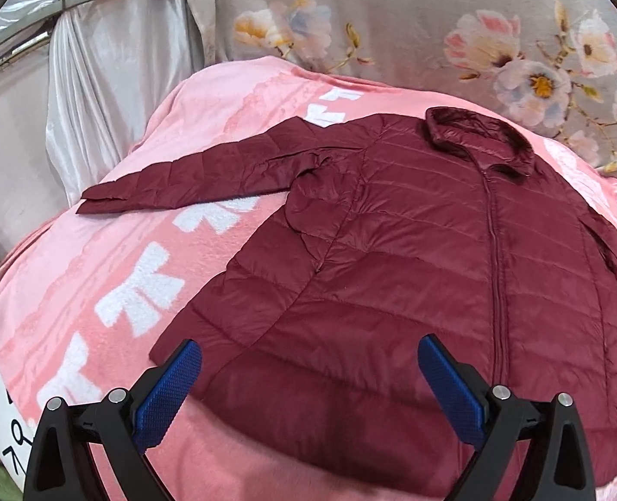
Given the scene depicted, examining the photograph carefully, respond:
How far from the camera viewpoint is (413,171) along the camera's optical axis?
1.101 feet

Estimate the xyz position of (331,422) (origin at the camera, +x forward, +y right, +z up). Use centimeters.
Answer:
(13.3, 1.3, -10.1)

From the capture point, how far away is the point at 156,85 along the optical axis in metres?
0.50

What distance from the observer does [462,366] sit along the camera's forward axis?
0.254ft

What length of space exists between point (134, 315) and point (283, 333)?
16.2 cm

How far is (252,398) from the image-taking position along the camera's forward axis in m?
0.15

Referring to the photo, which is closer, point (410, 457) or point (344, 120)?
point (410, 457)

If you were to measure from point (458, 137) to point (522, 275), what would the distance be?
319 mm

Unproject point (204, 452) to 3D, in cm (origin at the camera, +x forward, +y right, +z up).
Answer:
(14.3, -7.7, -14.8)

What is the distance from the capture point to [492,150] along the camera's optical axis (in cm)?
38.1

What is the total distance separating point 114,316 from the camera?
22.2cm

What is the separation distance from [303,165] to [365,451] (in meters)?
0.31

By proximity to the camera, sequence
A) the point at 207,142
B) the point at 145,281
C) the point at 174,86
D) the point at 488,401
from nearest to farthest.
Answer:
the point at 488,401, the point at 145,281, the point at 207,142, the point at 174,86

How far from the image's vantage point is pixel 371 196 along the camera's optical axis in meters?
0.30

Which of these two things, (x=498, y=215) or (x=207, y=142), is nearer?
(x=498, y=215)

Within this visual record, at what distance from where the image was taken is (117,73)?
379 mm

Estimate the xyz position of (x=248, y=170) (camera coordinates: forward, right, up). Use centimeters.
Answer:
(35.3, -8.3, 11.1)

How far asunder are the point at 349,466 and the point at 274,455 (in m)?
0.06

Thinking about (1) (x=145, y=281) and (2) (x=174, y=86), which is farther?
(2) (x=174, y=86)

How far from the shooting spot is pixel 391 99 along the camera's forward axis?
528 millimetres

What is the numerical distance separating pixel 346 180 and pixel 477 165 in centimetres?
24.0

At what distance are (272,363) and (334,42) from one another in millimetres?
698

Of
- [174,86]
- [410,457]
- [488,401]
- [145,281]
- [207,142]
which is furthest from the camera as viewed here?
[174,86]
